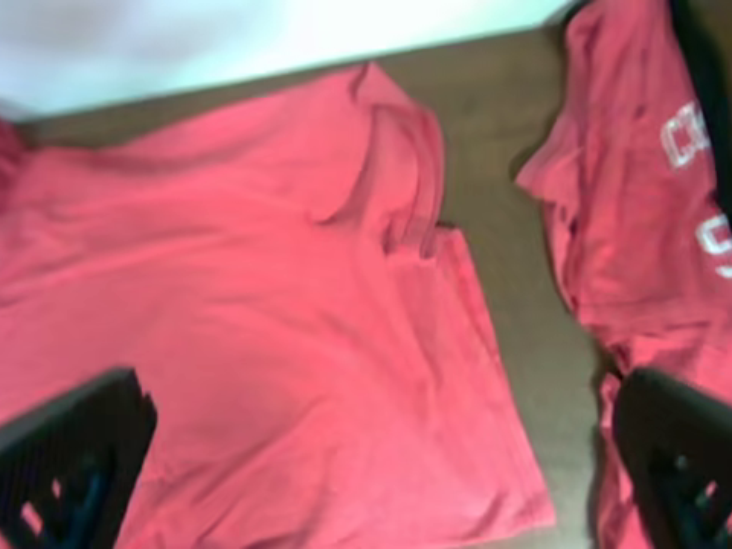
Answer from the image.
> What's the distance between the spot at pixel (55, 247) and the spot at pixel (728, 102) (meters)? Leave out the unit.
0.675
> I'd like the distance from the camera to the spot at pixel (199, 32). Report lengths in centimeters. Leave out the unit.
44.3
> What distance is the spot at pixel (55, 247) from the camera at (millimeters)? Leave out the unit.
534
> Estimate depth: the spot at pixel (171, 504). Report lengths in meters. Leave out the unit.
0.474
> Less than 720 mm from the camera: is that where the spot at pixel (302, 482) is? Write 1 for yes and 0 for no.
1
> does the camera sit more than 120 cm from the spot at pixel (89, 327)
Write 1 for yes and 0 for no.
0
